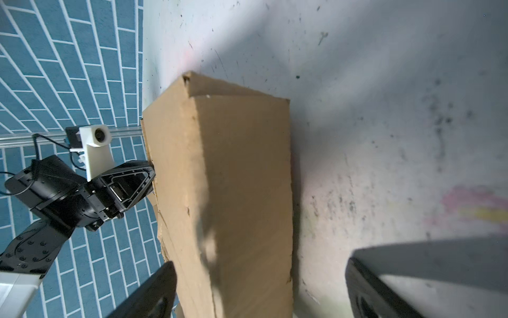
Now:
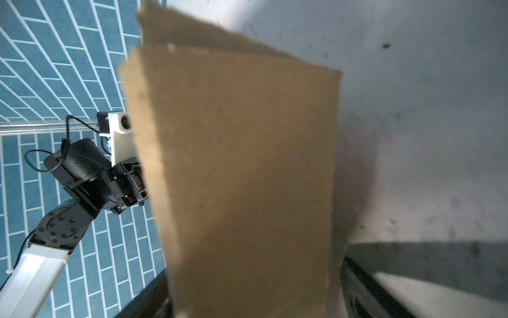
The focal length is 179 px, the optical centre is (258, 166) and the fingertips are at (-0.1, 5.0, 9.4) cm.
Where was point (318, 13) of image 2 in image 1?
[259, 50]
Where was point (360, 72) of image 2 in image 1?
[286, 93]
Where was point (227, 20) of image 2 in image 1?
[197, 44]
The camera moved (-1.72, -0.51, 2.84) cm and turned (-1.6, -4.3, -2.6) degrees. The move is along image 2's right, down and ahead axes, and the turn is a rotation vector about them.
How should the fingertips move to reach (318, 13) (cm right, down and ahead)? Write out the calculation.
Match in image 1: (259, 50)
Lens distortion: small
With the camera's turn undone = (259, 50) rotated by (1.6, 4.3, 2.6) degrees = (278, 43)
Disparity in x = 278 - 318 = -40 px
Pixels from centre = 278 - 258 = 20 px
Depth = (focal length × move right - pixels from centre × move ahead) / disparity = (179 × (-1.72) - 20 × 2.84) / (-40) = (-307.88 - 56.8) / (-40) = -364.68 / (-40) = 9.1 cm
Right of the camera ≈ 3.1 cm
Down from the camera ≈ -7.3 cm
From the fingertips = (right, down, depth) - fingertips = (3.1, -7.3, 9.1) - (-0.1, 5.0, 9.4) = (3.2, -12.3, -0.3) cm
Between the fingers? no
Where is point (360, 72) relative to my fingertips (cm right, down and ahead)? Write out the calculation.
Match in image 1: (286, 93)
Lens distortion: small
With the camera's turn undone = (286, 93) rotated by (1.6, 4.3, 2.6) degrees = (304, 88)
Disparity in x = 304 - 360 = -56 px
Pixels from centre = 304 - 258 = 46 px
Depth = (focal length × move right - pixels from centre × move ahead) / disparity = (179 × (-1.72) - 46 × 2.84) / (-56) = (-307.88 - 130.64) / (-56) = -438.52 / (-56) = 7.8 cm
Right of the camera ≈ 4.5 cm
Down from the camera ≈ -3.8 cm
From the fingertips = (right, down, depth) - fingertips = (4.5, -3.8, 7.8) - (-0.1, 5.0, 9.4) = (4.6, -8.8, -1.6) cm
Between the fingers? no
